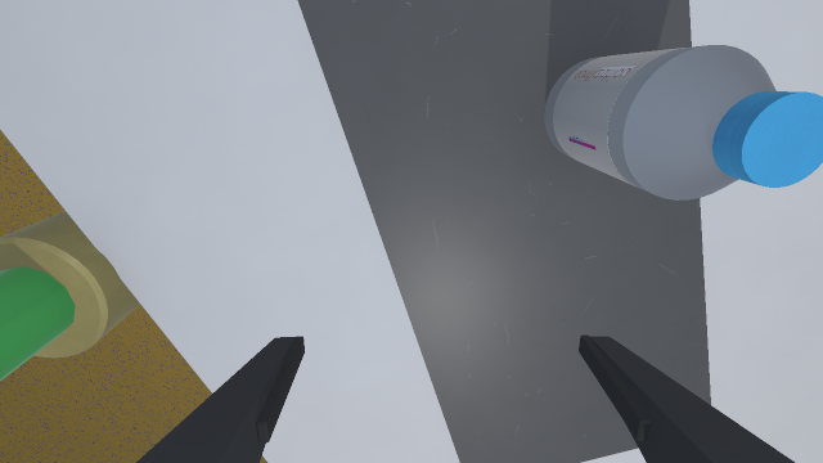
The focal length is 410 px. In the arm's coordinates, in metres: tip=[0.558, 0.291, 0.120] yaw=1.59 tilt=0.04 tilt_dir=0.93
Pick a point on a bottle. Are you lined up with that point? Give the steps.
Bottle: at (686, 121)
Spot straight below the gripper: (416, 202)
Offset right in the picture ≈ 0.093 m
Offset up in the picture ≈ 0.063 m
Picture right, in the arm's axes = (cos(yaw), sin(yaw)) = (cos(1.59), sin(1.59)) = (-0.019, 1.000)
Picture up, in the arm's axes = (-sin(yaw), cos(yaw)) = (-1.000, -0.019)
Move = offset right * picture right + offset up * picture up = 0.093 * (-0.019, 1.000) + 0.063 * (-1.000, -0.019) = (-0.065, 0.092) m
Goal = tip + move = (0.558, 0.291) + (-0.065, 0.092) = (0.493, 0.383) m
Distance to move = sqrt((-0.065)^2 + 0.092^2) = 0.113 m
Lined up (within 0.02 m)? 0.113 >= 0.02, so no
